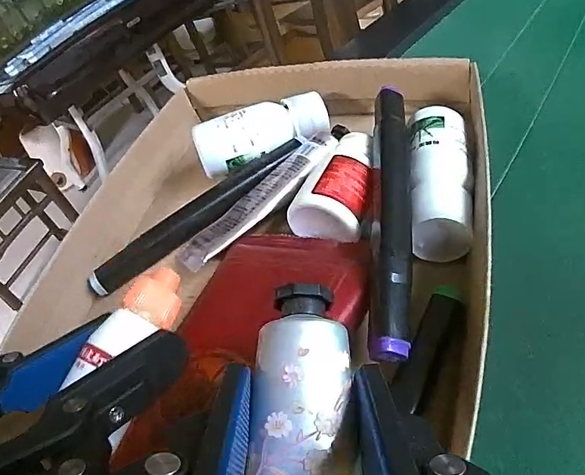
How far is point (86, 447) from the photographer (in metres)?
0.094

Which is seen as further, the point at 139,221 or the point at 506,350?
the point at 139,221

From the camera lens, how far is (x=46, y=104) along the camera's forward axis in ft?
4.074

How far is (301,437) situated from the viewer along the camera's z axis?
3.91 inches

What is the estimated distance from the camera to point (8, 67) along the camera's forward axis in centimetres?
134.9

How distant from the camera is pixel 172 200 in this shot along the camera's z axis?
28.3 cm

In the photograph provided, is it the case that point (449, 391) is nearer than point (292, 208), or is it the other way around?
point (449, 391)

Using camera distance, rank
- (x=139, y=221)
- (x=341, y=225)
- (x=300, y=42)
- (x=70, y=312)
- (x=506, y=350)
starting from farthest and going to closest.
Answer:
(x=300, y=42) → (x=139, y=221) → (x=70, y=312) → (x=341, y=225) → (x=506, y=350)

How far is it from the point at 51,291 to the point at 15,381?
0.320 ft

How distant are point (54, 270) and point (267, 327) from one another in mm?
157

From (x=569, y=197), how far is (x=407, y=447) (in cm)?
17.7

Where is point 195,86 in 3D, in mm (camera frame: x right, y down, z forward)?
(-69, -108, 314)

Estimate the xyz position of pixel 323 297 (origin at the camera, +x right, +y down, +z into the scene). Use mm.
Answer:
(8, 16, 124)

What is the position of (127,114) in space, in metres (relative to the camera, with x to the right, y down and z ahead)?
(-0.963, -0.725, 2.539)

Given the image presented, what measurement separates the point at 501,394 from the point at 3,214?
1510 millimetres

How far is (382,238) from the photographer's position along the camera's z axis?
176 millimetres

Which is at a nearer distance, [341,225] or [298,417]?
[298,417]

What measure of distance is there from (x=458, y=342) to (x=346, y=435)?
0.250ft

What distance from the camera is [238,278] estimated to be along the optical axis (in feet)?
0.625

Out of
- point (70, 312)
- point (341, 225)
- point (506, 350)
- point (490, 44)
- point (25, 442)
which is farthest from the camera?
point (490, 44)

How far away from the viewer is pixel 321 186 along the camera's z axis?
0.644 feet

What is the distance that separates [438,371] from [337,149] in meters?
0.112

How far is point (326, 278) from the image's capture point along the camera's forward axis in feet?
0.578
